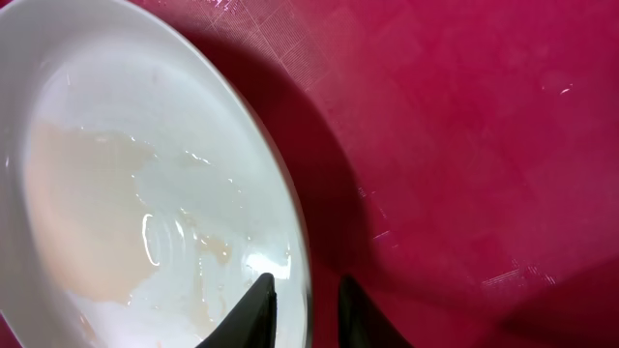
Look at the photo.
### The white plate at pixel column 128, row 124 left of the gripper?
yes

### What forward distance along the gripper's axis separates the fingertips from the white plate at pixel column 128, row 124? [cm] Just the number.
5.1

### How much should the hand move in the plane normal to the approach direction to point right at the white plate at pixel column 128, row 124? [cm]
left 7.3, up 3.6

